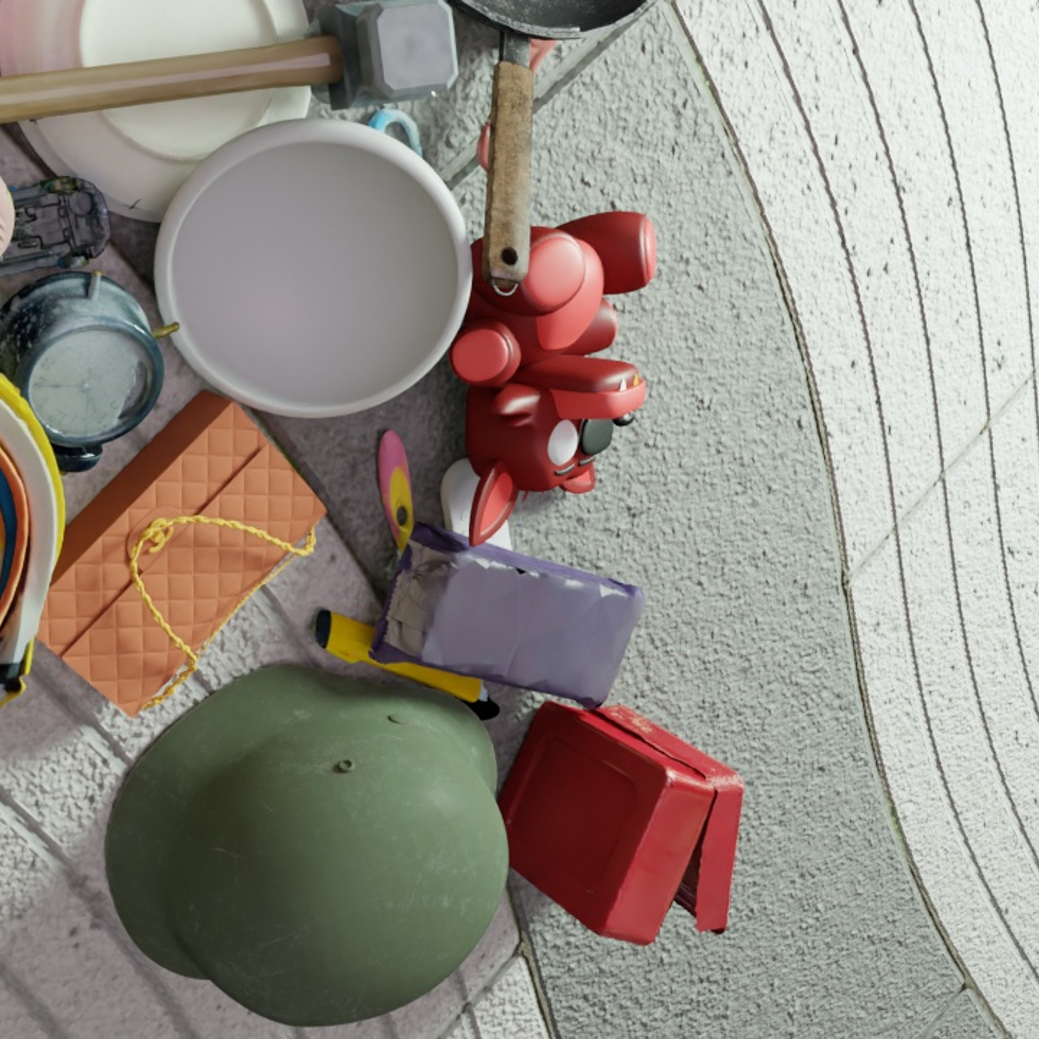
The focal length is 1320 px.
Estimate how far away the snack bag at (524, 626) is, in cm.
89.6
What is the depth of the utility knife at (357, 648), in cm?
89.7
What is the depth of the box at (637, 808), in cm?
93.3
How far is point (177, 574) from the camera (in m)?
0.752
